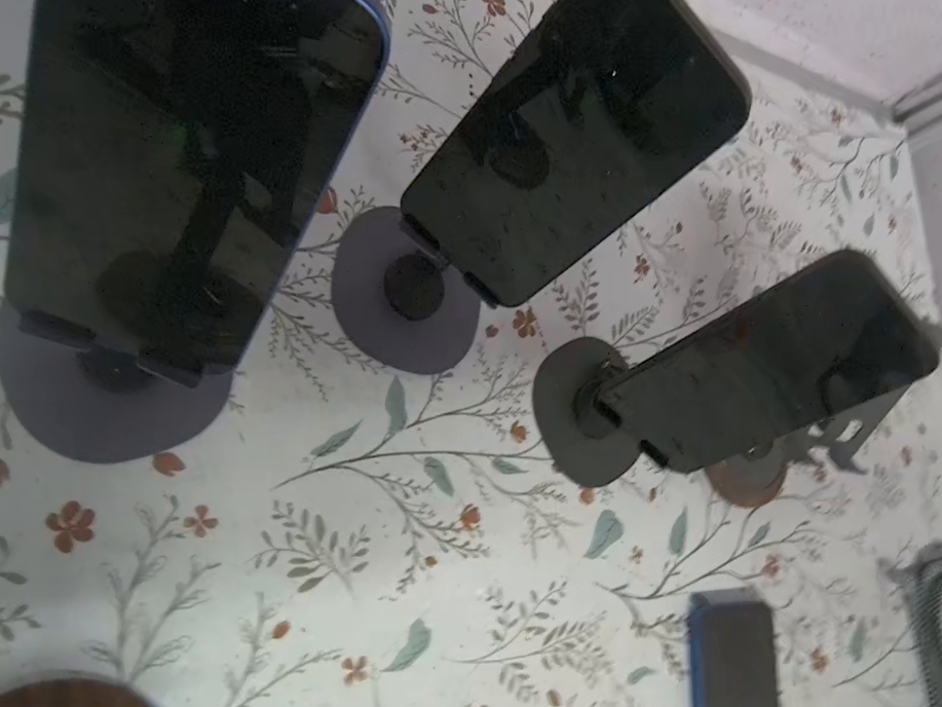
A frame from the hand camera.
Can the hand, opened 5 in, get around the black phone at (x=822, y=343)? -> yes
how long is the black phone at (x=822, y=343) actually, not in the image -> around 5.9 in
From the camera, how far is the black phone at (x=822, y=343)? -> around 11.8 in
